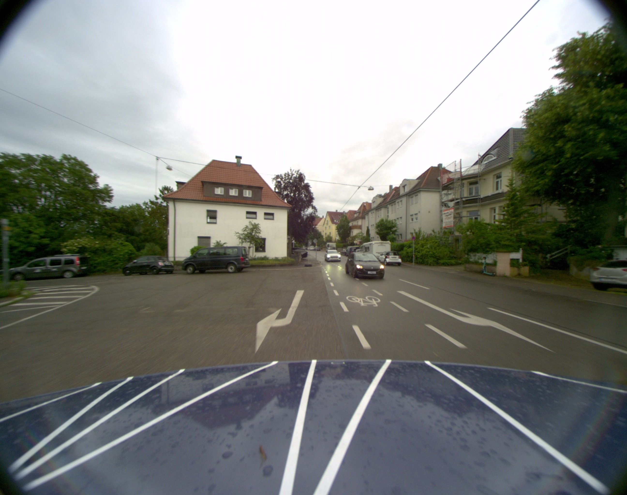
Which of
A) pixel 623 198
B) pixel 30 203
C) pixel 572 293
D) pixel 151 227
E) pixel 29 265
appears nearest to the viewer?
pixel 572 293

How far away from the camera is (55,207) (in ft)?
63.1

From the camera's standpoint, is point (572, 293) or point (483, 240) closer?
point (572, 293)

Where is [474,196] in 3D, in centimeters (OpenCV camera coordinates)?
(1620, -545, 2231)

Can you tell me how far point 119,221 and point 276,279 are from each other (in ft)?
80.0

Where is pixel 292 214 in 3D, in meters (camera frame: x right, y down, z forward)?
(-3.06, -4.80, 30.19)

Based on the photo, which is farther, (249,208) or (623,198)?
(249,208)

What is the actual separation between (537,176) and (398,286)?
13284 mm

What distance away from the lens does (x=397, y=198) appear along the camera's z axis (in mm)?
38255

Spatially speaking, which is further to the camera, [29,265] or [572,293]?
[29,265]

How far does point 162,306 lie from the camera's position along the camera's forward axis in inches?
268

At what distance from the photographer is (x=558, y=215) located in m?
19.9

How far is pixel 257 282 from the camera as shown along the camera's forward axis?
11.3m

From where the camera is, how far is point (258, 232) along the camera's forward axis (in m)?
22.3

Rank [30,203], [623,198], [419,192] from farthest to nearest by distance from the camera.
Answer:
[419,192]
[30,203]
[623,198]

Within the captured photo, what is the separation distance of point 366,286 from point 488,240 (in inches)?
412

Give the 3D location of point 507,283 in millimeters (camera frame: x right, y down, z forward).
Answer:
(10694, 1888, 12232)

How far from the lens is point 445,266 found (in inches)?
830

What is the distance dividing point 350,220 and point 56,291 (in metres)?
61.2

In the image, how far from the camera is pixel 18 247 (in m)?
16.7

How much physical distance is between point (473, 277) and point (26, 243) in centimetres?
3410

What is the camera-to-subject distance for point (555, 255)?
1984cm

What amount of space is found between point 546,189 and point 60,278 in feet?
117
